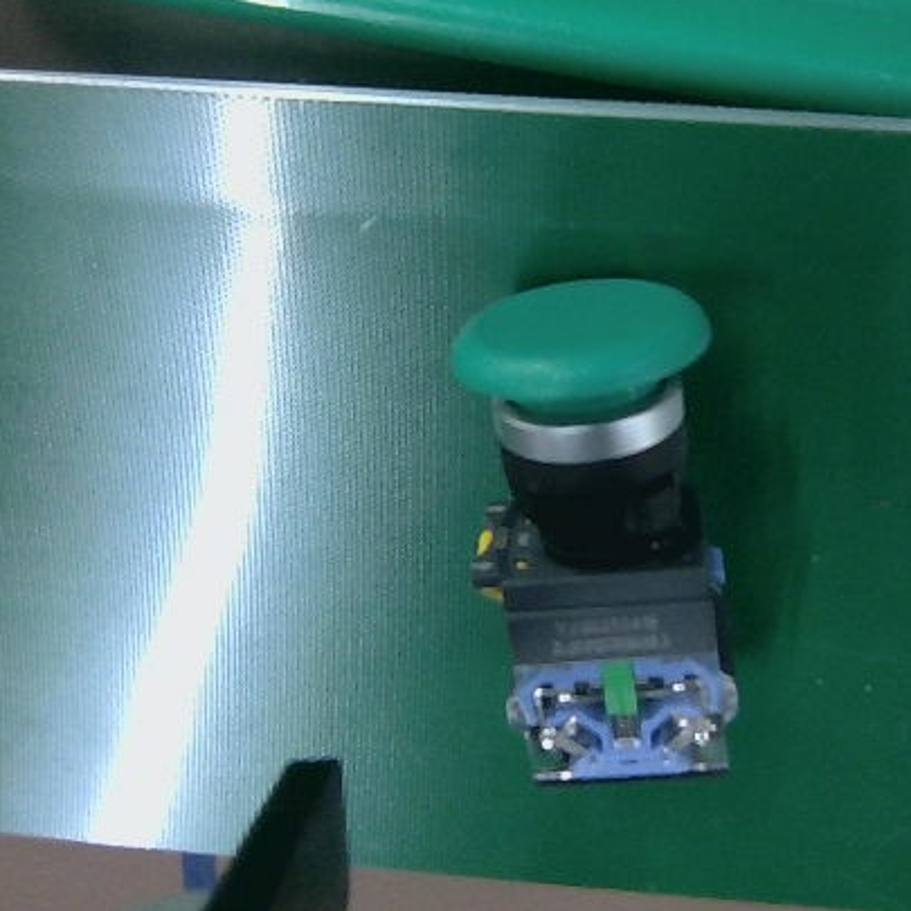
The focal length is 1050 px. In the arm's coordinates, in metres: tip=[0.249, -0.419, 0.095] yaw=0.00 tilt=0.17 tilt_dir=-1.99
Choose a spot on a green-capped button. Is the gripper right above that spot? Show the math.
Green-capped button: at (581, 349)
Going straight down, the gripper lands at: (655, 765)
Offset right in the picture ≈ -0.010 m
Offset up in the picture ≈ 0.066 m
Picture right, in the arm's axes = (cos(yaw), sin(yaw)) = (cos(0.00), sin(0.00)) = (1.000, 0.000)
Picture up, in the arm's axes = (-sin(yaw), cos(yaw)) = (0.000, 1.000)
Move = offset right · picture right + offset up · picture up = -0.010 · (1.000, 0.000) + 0.066 · (0.000, 1.000) = (-0.010, 0.066) m
Target = tip + move = (0.249, -0.419) + (-0.010, 0.066) = (0.239, -0.353) m
Distance to move = √((-0.010)² + 0.066²) = 0.067 m
Lined up (within 0.02 m)? 0.067 ≥ 0.02, so no
